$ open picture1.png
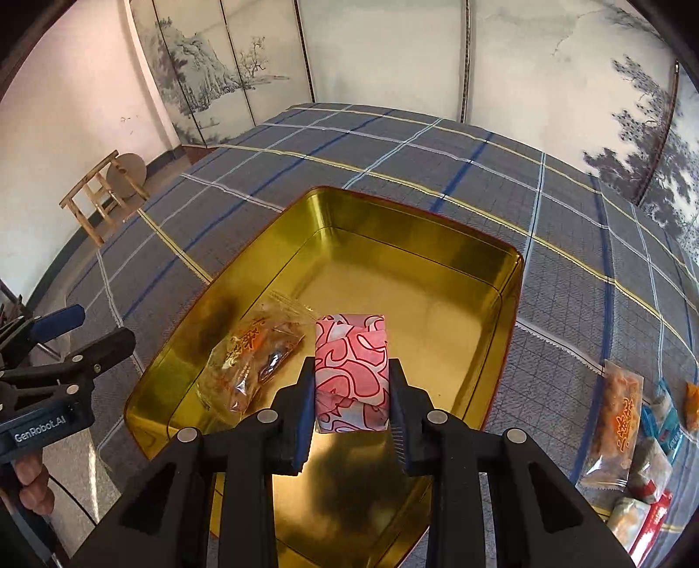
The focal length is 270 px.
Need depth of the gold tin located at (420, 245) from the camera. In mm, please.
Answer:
Approximately 209 millimetres.
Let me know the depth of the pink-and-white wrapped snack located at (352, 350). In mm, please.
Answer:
Approximately 108 millimetres.
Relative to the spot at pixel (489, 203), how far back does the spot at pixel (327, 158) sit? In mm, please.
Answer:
Approximately 83 millimetres.
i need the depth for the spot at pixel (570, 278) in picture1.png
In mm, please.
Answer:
Approximately 193 millimetres.
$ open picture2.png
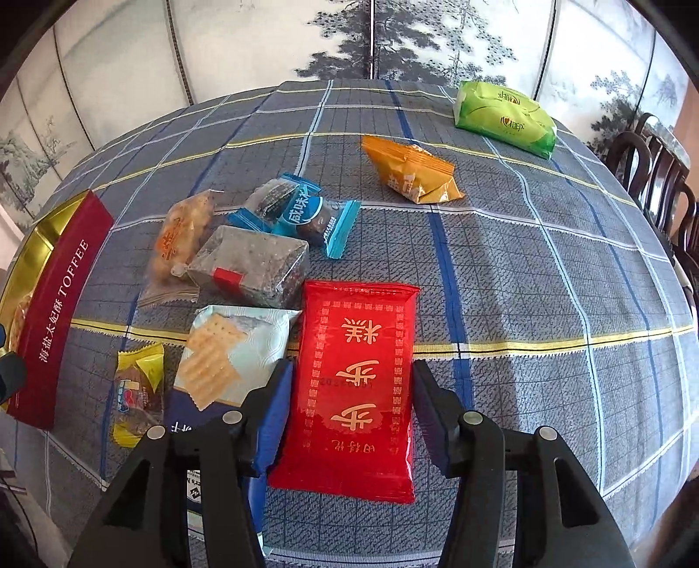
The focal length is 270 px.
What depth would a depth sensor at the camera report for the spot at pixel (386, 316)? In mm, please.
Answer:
Approximately 129 millimetres.
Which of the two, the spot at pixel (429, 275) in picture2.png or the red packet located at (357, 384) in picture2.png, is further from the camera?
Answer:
The spot at pixel (429, 275) in picture2.png.
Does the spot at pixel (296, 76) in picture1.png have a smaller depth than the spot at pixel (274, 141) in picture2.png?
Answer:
No.
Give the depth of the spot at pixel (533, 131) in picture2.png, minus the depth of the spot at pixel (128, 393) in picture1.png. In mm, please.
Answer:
55 millimetres.
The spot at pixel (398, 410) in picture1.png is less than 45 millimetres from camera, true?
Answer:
No.
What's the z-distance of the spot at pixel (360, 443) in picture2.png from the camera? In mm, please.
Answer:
Approximately 97 millimetres.
